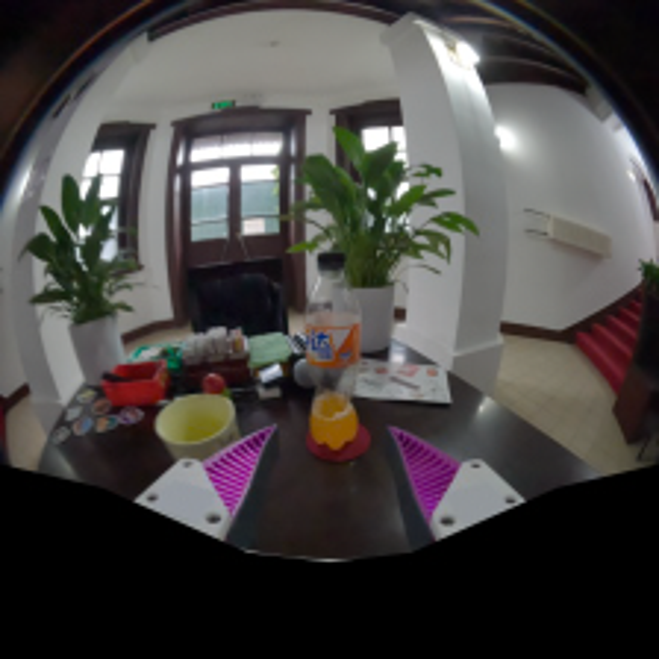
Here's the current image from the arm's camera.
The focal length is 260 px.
Range to the dark worktop located at (325, 507), in m? No need to be exact. Answer in JSON.
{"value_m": 0.2}
Range to the orange cup located at (336, 425), in m? No need to be exact. Answer in JSON.
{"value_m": 0.3}
Range to point (180, 269), in m? No need to be exact. Answer in JSON.
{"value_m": 3.0}
Range to the yellow bowl located at (195, 422), in m? No need to be exact. Answer in JSON.
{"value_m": 0.3}
